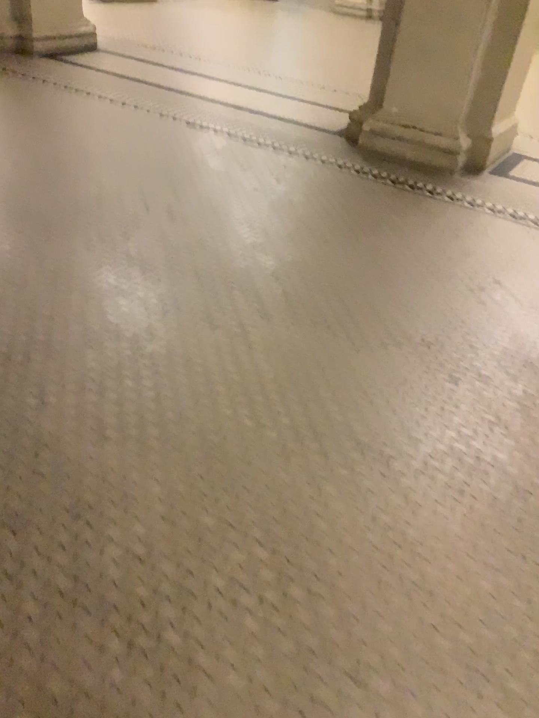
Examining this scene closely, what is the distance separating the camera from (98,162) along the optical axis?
11.4ft

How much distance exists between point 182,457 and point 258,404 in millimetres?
324

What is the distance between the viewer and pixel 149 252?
261 centimetres

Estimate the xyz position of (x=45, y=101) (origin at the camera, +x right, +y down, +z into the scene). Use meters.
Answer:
(-1.66, -1.86, 4.43)

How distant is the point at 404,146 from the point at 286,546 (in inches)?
132

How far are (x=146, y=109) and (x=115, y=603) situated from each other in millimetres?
4091

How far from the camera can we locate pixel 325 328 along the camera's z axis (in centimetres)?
225

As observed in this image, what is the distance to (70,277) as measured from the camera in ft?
7.73

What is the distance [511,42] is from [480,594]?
12.0ft

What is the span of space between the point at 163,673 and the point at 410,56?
12.7 ft

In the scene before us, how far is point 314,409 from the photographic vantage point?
1.85 m

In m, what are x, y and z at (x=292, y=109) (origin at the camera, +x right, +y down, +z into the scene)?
(0.20, -2.02, 4.98)

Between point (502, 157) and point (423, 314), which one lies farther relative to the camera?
point (502, 157)

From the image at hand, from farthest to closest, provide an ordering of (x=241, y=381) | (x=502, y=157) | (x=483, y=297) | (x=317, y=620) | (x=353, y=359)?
(x=502, y=157) > (x=483, y=297) > (x=353, y=359) > (x=241, y=381) > (x=317, y=620)

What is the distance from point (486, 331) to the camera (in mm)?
2371

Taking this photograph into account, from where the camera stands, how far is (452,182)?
12.9ft

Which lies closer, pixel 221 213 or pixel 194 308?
pixel 194 308

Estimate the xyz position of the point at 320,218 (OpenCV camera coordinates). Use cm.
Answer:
(27, -70, 315)

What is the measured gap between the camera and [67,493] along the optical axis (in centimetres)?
148

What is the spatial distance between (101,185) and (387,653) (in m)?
2.73

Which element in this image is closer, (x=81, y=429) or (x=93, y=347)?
(x=81, y=429)

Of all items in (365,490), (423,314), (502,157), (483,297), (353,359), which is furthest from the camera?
(502,157)

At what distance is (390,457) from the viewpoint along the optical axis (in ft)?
5.60
